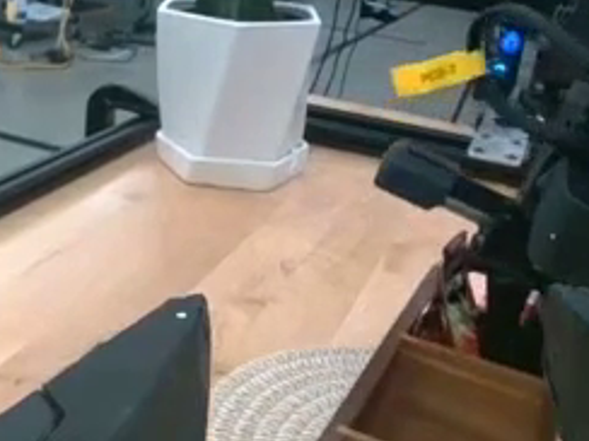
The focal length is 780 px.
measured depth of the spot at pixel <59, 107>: 340 cm
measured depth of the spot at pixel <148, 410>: 8 cm
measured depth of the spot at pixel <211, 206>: 60 cm
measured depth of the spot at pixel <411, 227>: 60 cm
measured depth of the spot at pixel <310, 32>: 60 cm
